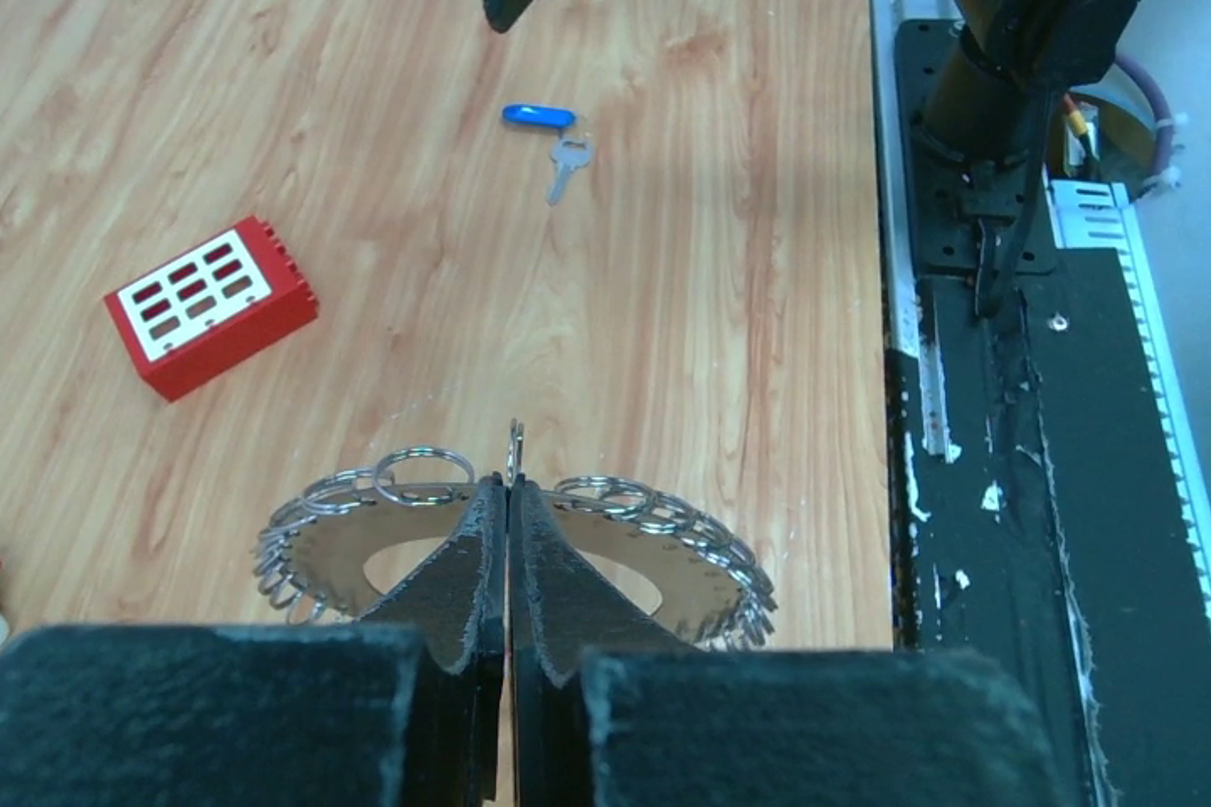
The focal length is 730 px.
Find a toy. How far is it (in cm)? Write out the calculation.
Pixel: (207, 310)
Edge pixels: (129, 354), (294, 262)
Span in pixels = √((294 − 129)² + (354 − 262)²) = 189 px
Physical span ≈ 9.9 cm
Distance from the camera = focal length × physical span ÷ span in pixels = 730 × 9.9 ÷ 189 = 38.2 cm
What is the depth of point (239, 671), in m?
0.033
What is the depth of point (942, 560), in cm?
32.9
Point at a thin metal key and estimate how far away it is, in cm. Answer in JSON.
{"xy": [574, 150], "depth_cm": 45.8}
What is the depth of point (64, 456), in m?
0.397
